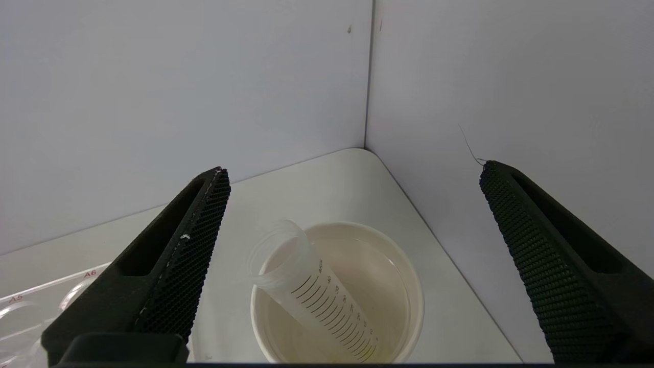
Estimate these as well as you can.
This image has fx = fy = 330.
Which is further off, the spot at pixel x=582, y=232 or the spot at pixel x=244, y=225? The spot at pixel x=244, y=225.
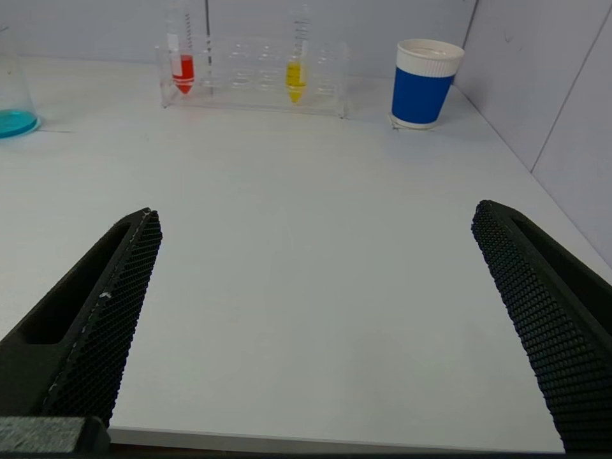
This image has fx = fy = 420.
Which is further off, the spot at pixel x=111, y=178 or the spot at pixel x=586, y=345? The spot at pixel x=111, y=178.
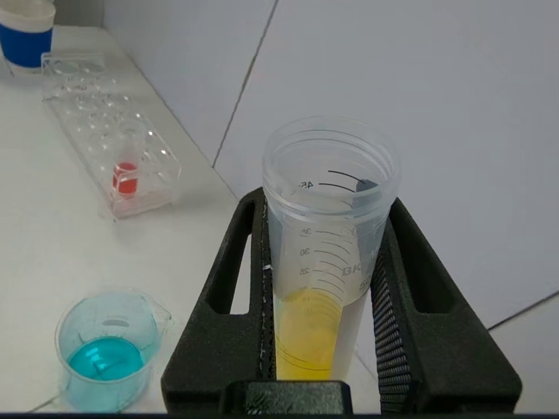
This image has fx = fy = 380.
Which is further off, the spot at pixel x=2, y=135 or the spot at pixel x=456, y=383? The spot at pixel x=2, y=135.
